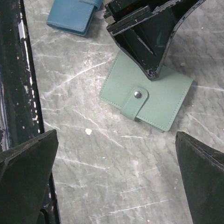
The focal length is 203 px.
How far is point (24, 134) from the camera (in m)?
0.33
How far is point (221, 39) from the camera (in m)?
0.26
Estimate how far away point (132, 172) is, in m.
0.28
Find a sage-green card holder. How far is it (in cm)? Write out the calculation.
Position in the image: (155, 98)
Edge pixels: (107, 75), (180, 107)
Apparent size = √((180 - 107)² + (107 - 75)²) = 80 px
True size ≈ 10.6 cm
Depth = focal length · true size / apparent size = 203 · 10.6 / 80 = 26.9 cm
